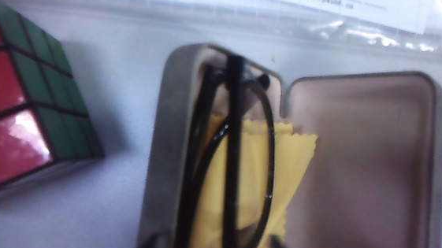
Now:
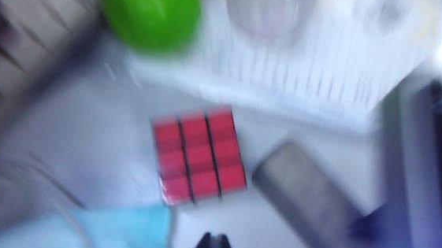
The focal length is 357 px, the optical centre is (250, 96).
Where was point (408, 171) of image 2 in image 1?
moved
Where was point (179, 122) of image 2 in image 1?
out of view
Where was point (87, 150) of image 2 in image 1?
out of view
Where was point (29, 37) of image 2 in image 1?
out of view
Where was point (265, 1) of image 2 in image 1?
out of view
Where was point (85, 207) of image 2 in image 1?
out of view
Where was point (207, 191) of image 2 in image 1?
out of view
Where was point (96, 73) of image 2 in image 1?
out of view
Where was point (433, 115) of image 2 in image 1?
moved
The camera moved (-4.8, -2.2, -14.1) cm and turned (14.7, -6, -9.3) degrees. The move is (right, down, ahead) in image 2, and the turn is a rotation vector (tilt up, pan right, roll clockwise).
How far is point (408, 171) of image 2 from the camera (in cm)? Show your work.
Same point in image 1: it moved, so can't triangulate
Depth: about 10.7 cm
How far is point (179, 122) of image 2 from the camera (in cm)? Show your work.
Same point in image 1: out of view, so can't triangulate
Depth: about 25.5 cm
